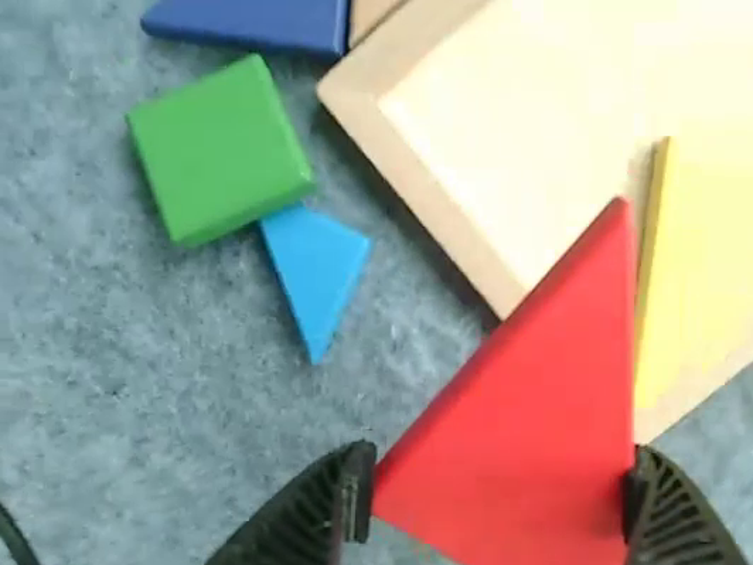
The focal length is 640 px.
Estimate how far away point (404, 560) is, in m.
0.177
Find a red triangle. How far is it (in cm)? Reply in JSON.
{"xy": [545, 397], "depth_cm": 10.7}
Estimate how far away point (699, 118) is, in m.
0.160
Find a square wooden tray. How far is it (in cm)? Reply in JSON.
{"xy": [425, 135], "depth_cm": 15.8}
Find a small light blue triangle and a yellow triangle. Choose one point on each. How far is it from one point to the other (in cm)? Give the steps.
Small light blue triangle: pixel (319, 271), depth ≈ 15.6 cm
Yellow triangle: pixel (742, 262), depth ≈ 15.9 cm
Difference across the image ≈ 10.5 cm
Depth difference = 15.9 − 15.6 = 0.3 cm
Distance = √(difference across the image² + depth difference²) = √(10.5² + 0.3²) = 10.5 cm
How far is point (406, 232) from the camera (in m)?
0.165
